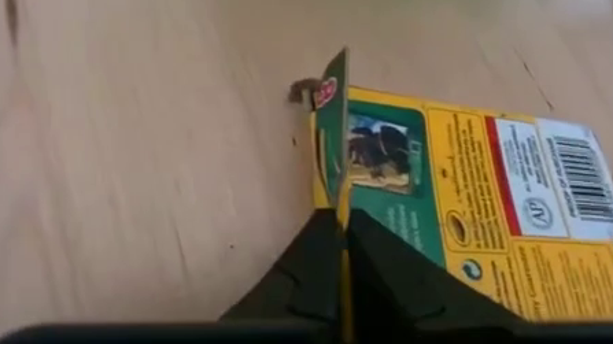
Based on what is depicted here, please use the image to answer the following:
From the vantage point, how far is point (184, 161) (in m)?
0.114

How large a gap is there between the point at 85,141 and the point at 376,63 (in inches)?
3.62

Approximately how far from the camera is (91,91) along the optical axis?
113 mm

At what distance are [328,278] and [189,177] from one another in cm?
5.5

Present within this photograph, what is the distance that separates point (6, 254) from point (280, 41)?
92 mm

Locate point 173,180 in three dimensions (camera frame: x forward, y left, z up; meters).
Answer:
(0.111, 0.033, -0.002)

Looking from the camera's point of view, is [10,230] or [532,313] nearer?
[10,230]

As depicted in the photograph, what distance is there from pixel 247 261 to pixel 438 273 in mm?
52

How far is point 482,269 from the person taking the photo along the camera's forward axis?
12.1 cm

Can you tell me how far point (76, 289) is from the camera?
3.79 inches

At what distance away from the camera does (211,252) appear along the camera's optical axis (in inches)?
4.25

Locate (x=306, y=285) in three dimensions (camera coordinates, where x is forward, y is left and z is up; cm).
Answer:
(6.8, 0.0, -1.7)

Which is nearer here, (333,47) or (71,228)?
(71,228)

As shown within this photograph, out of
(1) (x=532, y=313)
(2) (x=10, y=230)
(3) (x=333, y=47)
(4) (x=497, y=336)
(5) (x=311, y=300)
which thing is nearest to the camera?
(4) (x=497, y=336)

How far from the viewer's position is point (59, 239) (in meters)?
0.099

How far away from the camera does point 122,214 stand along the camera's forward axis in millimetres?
105

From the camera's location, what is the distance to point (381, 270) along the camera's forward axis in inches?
2.94

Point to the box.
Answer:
(509,218)
